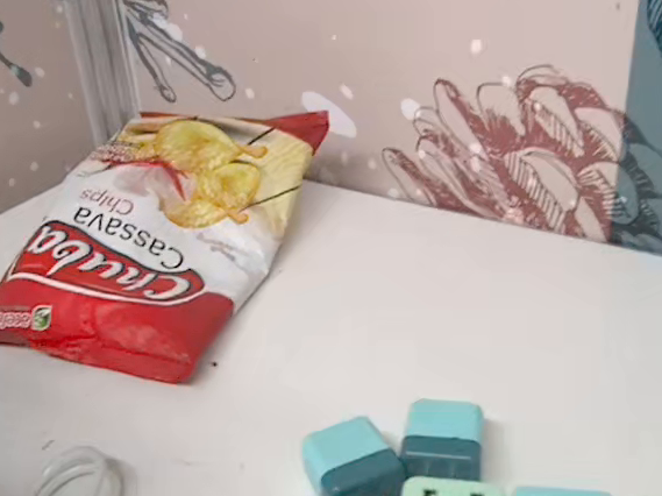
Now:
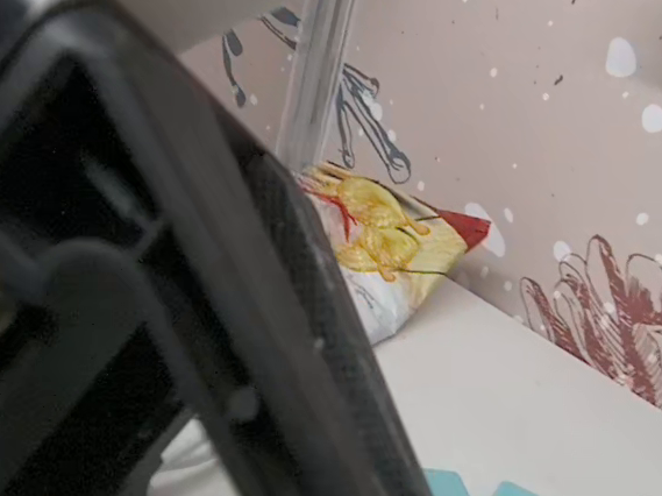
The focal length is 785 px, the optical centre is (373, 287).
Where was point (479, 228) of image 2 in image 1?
[319, 122]
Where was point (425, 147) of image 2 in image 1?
[237, 53]
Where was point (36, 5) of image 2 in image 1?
moved
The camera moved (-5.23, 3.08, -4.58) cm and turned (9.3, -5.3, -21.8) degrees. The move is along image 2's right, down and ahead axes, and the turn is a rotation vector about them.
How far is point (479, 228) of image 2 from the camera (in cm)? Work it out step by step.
In image 1: (319, 122)
Lens distortion: small, but non-square pixels can throw off triangulation
Depth by eye ≈ 72.6 cm
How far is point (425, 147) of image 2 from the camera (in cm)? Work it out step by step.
In image 1: (237, 53)
Lens distortion: small, but non-square pixels can throw off triangulation
Depth by eye ≈ 86.3 cm
